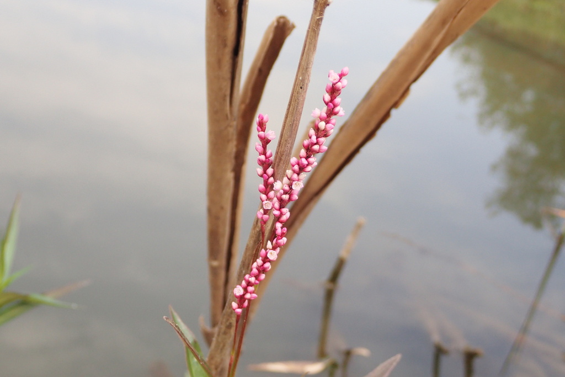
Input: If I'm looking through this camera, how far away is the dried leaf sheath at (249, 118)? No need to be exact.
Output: about 16 centimetres
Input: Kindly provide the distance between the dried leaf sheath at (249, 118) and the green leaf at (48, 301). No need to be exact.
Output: about 13 centimetres
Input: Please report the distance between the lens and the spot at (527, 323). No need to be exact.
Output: about 35 centimetres
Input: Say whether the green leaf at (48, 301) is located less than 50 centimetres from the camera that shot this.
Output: yes
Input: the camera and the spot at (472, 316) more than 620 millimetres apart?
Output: no
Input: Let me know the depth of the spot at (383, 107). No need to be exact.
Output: about 15 centimetres
